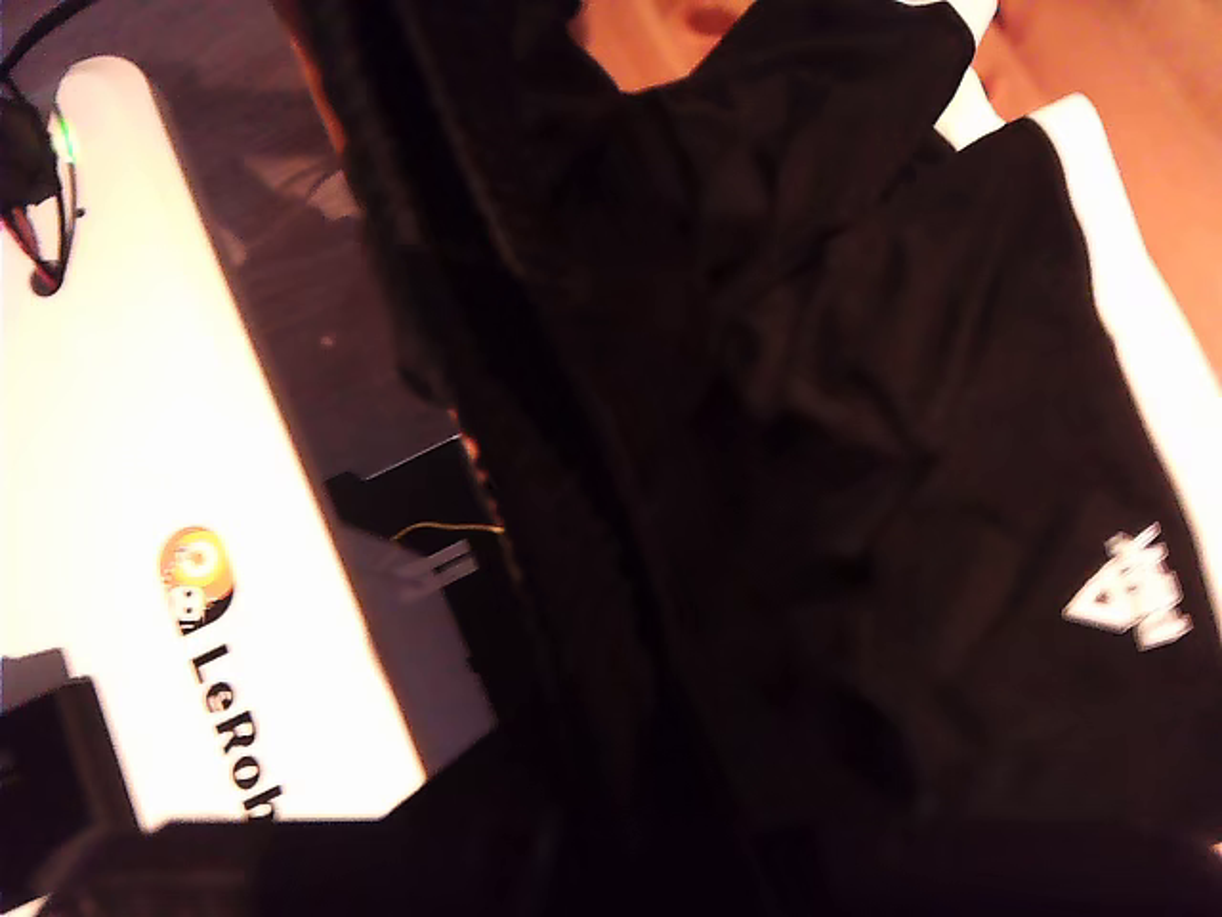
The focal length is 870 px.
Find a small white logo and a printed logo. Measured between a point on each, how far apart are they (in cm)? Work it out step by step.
Small white logo: at (1131, 593), depth ≈ 34.0 cm
Printed logo: at (197, 574), depth ≈ 41.3 cm
Difference across the image ≈ 39.9 cm
Depth difference = 41.3 - 34.0 = 7.3 cm
Distance = sqrt(difference across the image^2 + depth difference^2) = sqrt(39.9^2 + 7.3^2) = 40.6 cm
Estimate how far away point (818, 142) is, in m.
0.365
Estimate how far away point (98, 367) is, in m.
0.432
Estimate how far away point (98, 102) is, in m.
0.456
